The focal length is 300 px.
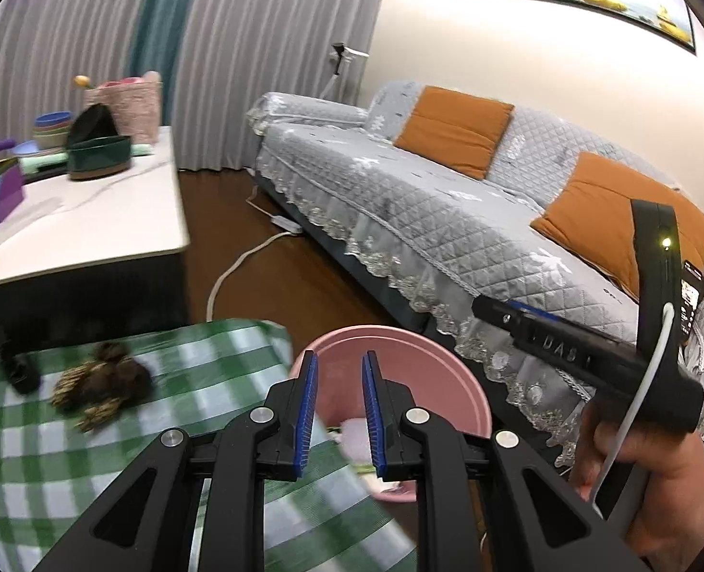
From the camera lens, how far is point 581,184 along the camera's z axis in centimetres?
57.5

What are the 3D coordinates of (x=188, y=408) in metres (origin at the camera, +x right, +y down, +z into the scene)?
(-0.140, 0.106, 0.211)

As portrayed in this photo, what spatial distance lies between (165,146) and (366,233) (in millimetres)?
616

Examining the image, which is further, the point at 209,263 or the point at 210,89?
the point at 210,89

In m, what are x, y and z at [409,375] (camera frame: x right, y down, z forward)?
(0.090, 0.138, 0.437)

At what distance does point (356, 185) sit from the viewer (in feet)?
2.769

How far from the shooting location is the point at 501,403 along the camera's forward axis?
56.3 cm

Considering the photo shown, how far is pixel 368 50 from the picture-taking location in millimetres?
1814

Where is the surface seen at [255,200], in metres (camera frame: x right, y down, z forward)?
(-0.517, -0.462, 1.491)

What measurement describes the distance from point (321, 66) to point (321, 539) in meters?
2.455

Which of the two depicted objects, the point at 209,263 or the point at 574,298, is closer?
the point at 574,298

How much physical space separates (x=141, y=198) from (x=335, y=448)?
372mm

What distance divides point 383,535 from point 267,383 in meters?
0.171

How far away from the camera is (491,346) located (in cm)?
56.3

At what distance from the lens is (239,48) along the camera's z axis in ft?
4.560

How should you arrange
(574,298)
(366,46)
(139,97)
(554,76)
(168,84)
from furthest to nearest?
1. (366,46)
2. (168,84)
3. (554,76)
4. (139,97)
5. (574,298)

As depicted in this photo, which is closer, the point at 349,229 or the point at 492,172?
the point at 349,229

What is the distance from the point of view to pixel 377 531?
164 mm

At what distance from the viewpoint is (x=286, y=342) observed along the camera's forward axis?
0.353 meters

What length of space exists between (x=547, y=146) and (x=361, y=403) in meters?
1.193

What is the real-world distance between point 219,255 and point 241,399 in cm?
86.6

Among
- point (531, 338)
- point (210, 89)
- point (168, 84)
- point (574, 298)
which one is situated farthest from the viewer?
point (210, 89)

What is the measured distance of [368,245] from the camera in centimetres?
82.8
